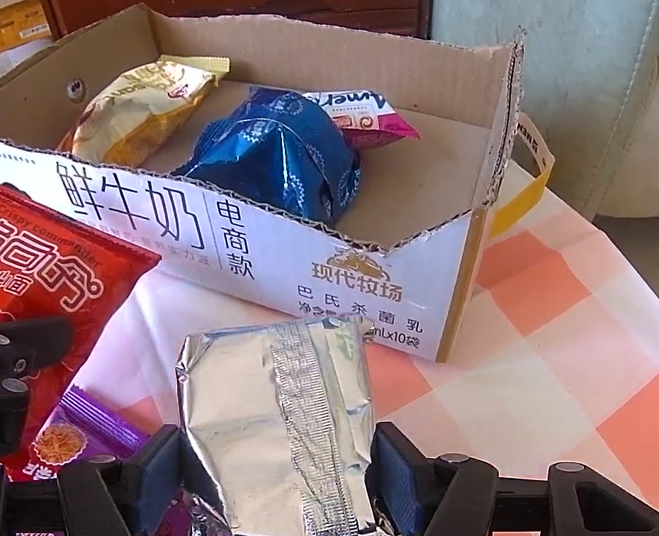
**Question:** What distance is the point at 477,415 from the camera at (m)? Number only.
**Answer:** 0.214

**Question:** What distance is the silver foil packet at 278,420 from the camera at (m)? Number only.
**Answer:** 0.125

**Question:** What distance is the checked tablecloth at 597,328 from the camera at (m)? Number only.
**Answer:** 0.242

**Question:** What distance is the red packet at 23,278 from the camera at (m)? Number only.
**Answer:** 0.169

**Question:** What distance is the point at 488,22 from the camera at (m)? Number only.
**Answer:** 0.483

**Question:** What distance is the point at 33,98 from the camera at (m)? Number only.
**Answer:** 0.288

